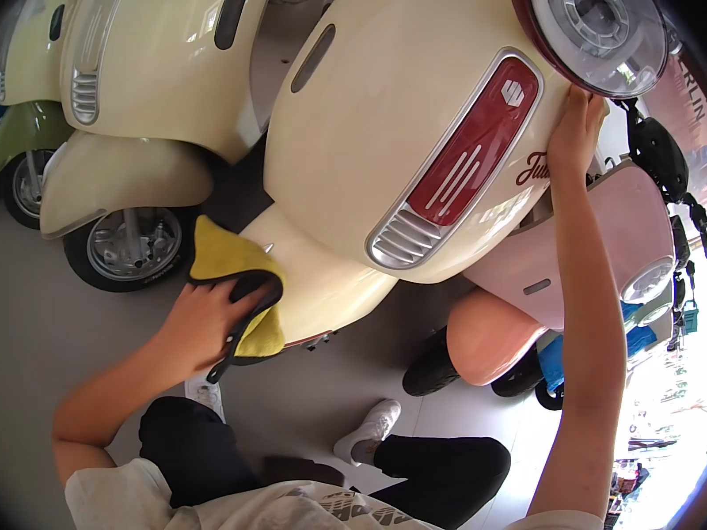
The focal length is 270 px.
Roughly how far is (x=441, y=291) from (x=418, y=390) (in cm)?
37.5

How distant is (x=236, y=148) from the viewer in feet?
1.635

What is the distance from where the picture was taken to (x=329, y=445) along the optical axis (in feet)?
2.396

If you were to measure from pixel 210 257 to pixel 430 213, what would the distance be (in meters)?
0.276

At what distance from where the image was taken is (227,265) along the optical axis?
1.012 ft

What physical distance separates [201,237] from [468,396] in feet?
3.634

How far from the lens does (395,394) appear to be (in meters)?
0.863

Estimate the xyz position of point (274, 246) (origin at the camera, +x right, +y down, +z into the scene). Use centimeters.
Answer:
(-10.9, -2.6, 36.7)

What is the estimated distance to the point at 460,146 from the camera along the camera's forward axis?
0.214m

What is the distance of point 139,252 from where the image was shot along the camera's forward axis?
0.462 metres

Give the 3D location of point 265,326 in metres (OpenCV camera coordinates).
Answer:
(-0.107, 0.075, 0.314)

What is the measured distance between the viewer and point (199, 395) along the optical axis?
58.6 cm

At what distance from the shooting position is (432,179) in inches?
9.31

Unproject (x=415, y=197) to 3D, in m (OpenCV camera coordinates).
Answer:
(0.060, -0.065, 0.252)

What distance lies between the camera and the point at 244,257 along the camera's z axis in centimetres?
31.8
